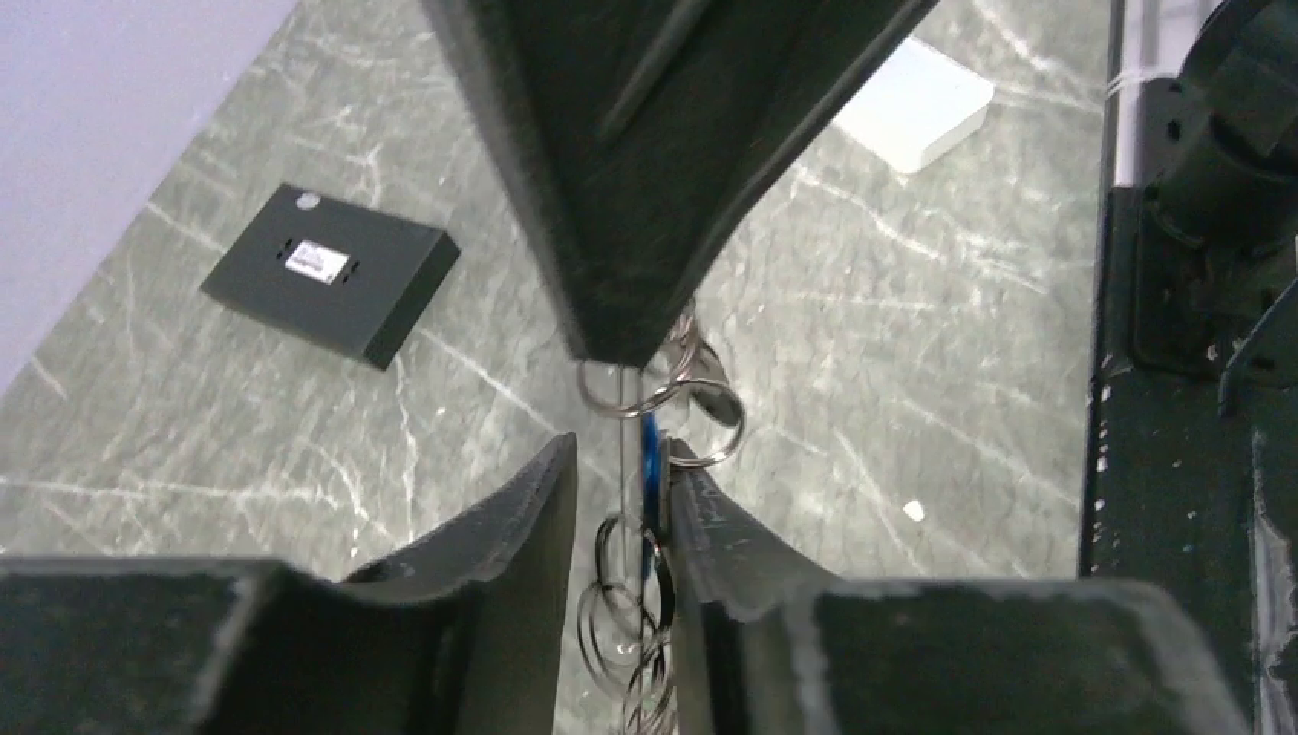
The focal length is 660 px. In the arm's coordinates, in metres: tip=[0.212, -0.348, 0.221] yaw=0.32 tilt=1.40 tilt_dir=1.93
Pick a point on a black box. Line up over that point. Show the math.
Black box: at (331, 268)
Where the gripper would land: (721, 608)
Offset right in the picture ≈ -0.249 m
Offset up in the picture ≈ 0.217 m
Picture right, in the arm's axes = (cos(yaw), sin(yaw)) = (cos(0.32), sin(0.32)) = (0.949, 0.315)
Picture up, in the arm's axes = (-sin(yaw), cos(yaw)) = (-0.315, 0.949)
Move = offset right * picture right + offset up * picture up = -0.249 * (0.949, 0.315) + 0.217 * (-0.315, 0.949) = (-0.305, 0.127) m
Goal = tip + move = (0.212, -0.348) + (-0.305, 0.127) = (-0.093, -0.221) m
Length of the move = sqrt((-0.305)^2 + 0.127^2) = 0.330 m
Lined up to begin with (within 0.02 m)? 0.330 >= 0.02, so no
